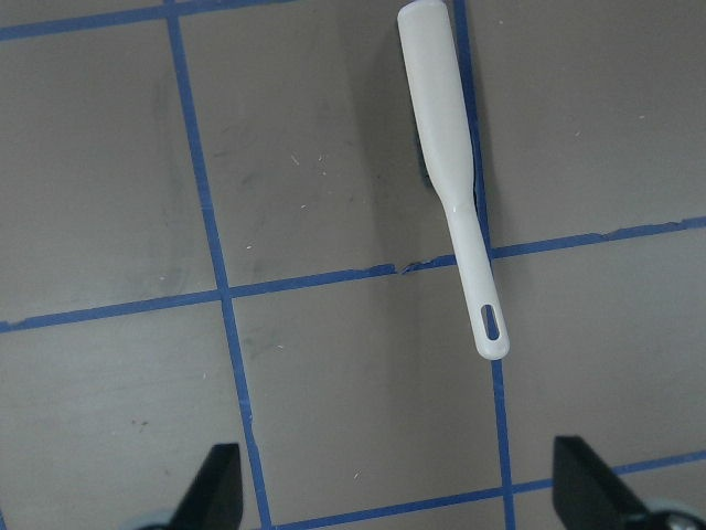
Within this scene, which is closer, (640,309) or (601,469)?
(601,469)

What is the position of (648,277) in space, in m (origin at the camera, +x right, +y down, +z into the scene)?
(0.275, 0.010, 0.478)

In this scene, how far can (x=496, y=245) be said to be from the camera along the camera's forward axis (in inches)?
18.19

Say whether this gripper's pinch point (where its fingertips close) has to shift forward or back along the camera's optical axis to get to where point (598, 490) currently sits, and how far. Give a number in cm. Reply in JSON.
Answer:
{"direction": "back", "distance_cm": 4.2}

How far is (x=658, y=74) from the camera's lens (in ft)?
1.462

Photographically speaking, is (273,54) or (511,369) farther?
(511,369)

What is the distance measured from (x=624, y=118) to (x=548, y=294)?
6.62 inches

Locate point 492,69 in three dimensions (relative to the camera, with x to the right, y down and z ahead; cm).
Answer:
(11.7, -16.8, 43.5)

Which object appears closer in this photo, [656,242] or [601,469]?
[601,469]

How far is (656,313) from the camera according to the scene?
0.484 m

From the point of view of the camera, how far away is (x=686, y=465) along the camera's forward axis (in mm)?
516

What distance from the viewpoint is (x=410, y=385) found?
480 millimetres

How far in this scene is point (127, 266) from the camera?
0.442 metres

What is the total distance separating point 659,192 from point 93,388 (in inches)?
21.29

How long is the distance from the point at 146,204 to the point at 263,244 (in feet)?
0.339

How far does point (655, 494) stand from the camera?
51.9 cm

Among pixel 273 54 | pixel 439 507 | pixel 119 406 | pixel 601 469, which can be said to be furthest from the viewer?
pixel 439 507

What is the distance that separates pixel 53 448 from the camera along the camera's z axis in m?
0.465

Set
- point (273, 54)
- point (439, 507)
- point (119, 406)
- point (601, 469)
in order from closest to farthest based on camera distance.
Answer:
point (601, 469)
point (273, 54)
point (119, 406)
point (439, 507)

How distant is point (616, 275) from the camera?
47.5 cm

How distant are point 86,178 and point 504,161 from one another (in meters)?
0.357

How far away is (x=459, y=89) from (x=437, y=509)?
0.391 m

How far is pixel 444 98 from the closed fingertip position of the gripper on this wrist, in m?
0.293

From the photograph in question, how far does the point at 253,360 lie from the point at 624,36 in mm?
431

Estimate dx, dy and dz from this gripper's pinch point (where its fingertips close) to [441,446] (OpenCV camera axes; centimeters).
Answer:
(7.2, 11.5, 33.2)

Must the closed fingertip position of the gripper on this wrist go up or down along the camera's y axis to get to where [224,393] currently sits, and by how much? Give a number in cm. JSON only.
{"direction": "down", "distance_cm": 5.8}

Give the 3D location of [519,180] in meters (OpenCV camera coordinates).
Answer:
(0.146, -0.077, 0.453)
